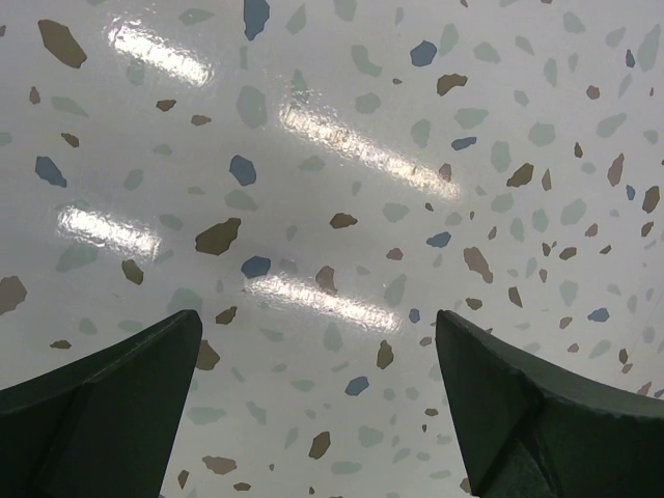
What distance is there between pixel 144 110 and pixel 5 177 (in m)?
0.068

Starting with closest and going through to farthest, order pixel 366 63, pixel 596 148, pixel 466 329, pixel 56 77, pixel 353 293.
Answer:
1. pixel 466 329
2. pixel 56 77
3. pixel 366 63
4. pixel 353 293
5. pixel 596 148

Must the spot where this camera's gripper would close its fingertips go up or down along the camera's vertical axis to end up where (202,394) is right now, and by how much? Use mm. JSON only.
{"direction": "down", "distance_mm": 56}

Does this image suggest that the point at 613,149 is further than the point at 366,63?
Yes

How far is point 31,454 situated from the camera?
0.066m

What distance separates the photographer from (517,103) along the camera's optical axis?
236 mm

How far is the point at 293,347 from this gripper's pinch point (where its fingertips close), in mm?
94

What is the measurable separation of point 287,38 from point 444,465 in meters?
0.290

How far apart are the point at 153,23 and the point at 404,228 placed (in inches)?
6.33

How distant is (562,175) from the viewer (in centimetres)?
25.5

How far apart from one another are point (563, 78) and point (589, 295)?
0.149m

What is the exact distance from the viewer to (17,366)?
0.199 m

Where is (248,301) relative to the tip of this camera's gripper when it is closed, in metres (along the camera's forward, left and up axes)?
(0.073, 0.041, -0.002)

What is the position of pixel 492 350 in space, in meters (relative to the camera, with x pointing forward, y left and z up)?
(0.102, -0.039, -0.025)

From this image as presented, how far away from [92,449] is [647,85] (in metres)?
0.337

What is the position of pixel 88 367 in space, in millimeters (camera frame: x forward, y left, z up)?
(91, 57, -26)

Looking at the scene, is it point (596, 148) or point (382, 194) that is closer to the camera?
point (382, 194)

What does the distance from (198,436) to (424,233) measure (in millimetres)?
177

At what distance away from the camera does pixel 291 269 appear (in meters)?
0.224

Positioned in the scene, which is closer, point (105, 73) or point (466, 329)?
point (466, 329)

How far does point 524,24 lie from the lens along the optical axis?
8.86 inches

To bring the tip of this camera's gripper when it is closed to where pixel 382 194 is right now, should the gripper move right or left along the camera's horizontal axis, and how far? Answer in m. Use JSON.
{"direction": "right", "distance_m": 0.033}

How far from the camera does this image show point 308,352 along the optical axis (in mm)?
238

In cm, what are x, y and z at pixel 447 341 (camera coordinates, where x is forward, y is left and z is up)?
(13.3, -3.6, -2.9)

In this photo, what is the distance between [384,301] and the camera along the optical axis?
0.243m

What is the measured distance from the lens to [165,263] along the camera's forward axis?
205 mm

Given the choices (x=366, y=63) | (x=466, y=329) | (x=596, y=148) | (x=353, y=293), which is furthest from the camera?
(x=596, y=148)
